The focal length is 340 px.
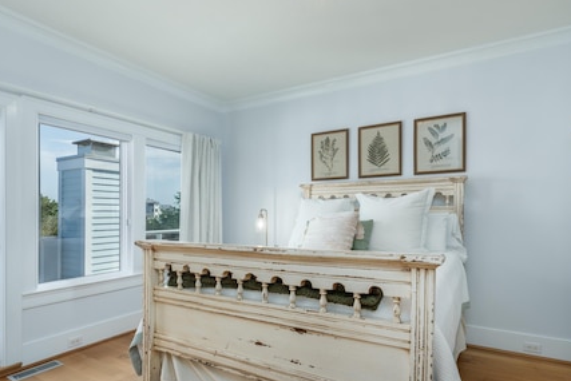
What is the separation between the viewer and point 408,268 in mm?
1147

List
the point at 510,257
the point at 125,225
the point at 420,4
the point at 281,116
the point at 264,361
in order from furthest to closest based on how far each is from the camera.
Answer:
the point at 281,116, the point at 125,225, the point at 510,257, the point at 420,4, the point at 264,361

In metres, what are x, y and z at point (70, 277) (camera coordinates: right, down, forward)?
(-1.80, 0.73, 2.81)

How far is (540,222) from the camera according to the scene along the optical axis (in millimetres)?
2547

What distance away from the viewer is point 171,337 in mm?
1717

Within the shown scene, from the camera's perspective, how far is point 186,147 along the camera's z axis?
365 centimetres

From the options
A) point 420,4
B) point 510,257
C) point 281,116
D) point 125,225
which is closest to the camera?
point 420,4

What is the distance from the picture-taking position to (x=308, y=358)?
52.4 inches

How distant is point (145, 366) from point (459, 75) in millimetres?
3166

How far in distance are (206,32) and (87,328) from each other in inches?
101

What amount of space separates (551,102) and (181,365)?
3.14m

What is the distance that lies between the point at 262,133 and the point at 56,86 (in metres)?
2.00

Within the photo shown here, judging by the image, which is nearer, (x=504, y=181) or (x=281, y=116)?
(x=504, y=181)

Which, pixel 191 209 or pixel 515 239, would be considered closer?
pixel 515 239

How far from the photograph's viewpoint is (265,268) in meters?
1.45

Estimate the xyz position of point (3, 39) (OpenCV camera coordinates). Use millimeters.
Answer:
(-1933, -1029, 2387)

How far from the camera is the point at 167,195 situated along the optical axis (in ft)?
12.0

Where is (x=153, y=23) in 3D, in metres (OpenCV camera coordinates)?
(-0.95, -1.20, 2.50)

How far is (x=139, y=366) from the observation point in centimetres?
186

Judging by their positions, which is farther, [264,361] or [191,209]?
[191,209]

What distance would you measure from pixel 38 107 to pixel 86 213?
91cm

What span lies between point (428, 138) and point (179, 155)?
101 inches

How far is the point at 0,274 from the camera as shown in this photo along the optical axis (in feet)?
7.63
